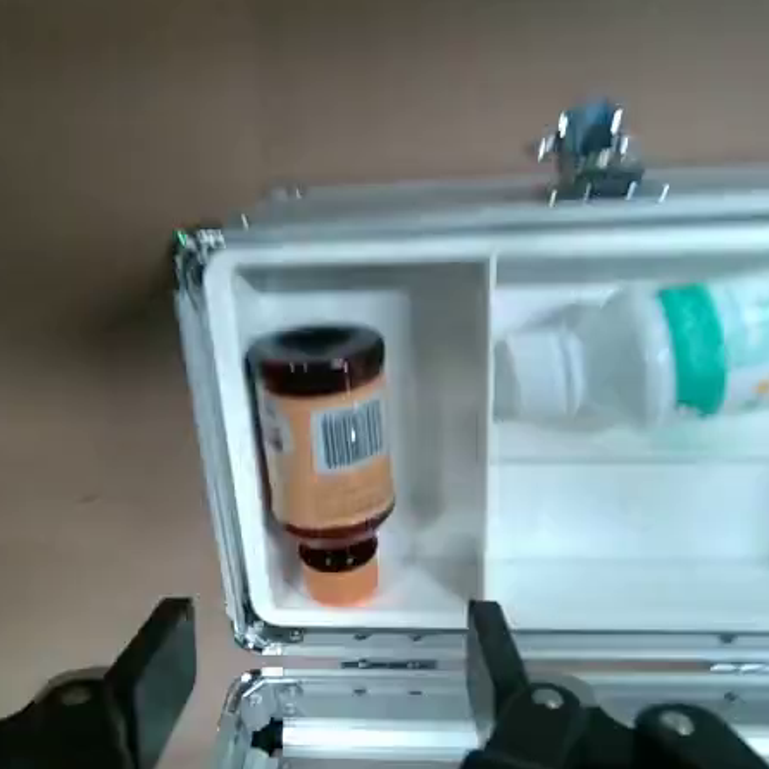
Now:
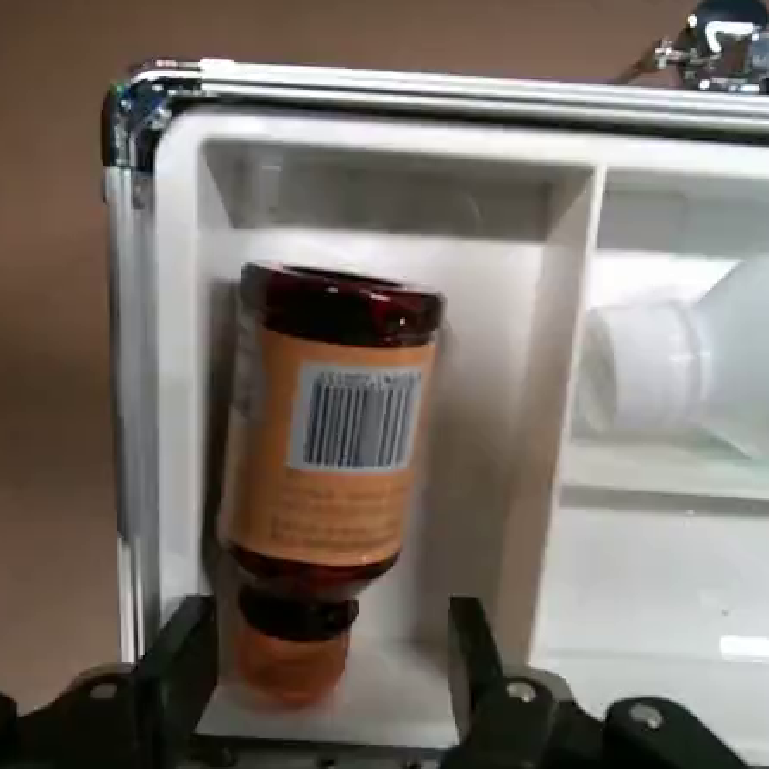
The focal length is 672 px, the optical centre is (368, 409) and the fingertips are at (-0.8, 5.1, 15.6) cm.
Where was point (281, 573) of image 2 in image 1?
[324, 535]
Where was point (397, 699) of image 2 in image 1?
[411, 595]
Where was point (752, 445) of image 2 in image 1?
[619, 423]
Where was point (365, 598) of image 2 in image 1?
[381, 532]
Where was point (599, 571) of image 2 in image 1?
[534, 503]
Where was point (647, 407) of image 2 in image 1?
[540, 406]
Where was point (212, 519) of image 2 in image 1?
[270, 502]
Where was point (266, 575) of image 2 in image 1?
[314, 537]
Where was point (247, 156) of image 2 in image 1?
[262, 268]
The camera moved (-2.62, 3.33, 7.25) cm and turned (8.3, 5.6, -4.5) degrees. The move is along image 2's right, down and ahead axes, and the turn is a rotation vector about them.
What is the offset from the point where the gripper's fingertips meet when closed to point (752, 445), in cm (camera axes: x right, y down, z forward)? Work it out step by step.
Same point in image 1: (619, 423)
Lens distortion: small
Corrected for the turn = (619, 423) rotated by (-8.3, -5.6, 4.5) degrees = (544, 536)
Disparity in x = 544 − 752 = -208 px
Pixels from centre = 544 − 368 = 176 px
Depth = (focal length × move right − pixels from centre × move ahead) / disparity = (672 × (-2.62) − 176 × 7.25) / (-208) = (-1760.64 − 1276) / (-208) = -3036.64 / (-208) = 14.6 cm
Right of the camera = (x − centre x) × depth / focal length = (752 − 368) × 14.6 / 672 = 8.3 cm
Down from the camera = (y − centre y) × depth / focal length = (445 − 409) × 14.6 / 672 = 0.8 cm
From the fingertips = (right, down, depth) − fingertips = (8.3, 0.8, 14.6) − (-0.8, 5.1, 15.6) = (9.1, -4.3, -1.0) cm
Is that point where the fingertips would close? no
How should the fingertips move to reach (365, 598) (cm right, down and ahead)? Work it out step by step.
Same point in image 1: (381, 532)
Lens distortion: small
Corrected for the turn = (381, 532) rotated by (-8.3, -5.6, 4.5) degrees = (300, 635)
Disparity in x = 300 − 365 = -65 px
Pixels from centre = 300 − 368 = -68 px
Depth = (focal length × move right − pixels from centre × move ahead) / disparity = (672 × (-2.62) − (-68) × 7.25) / (-65) = (-1760.64 − (-493)) / (-65) = -1267.64 / (-65) = 19.5 cm
Right of the camera = (x − centre x) × depth / focal length = (365 − 368) × 19.5 / 672 = -0.1 cm
Down from the camera = (y − centre y) × depth / focal length = (598 − 409) × 19.5 / 672 = 5.5 cm
From the fingertips = (right, down, depth) − fingertips = (-0.1, 5.5, 19.5) − (-0.8, 5.1, 15.6) = (0.7, 0.4, 3.9) cm
Is that point where the fingertips would close? no
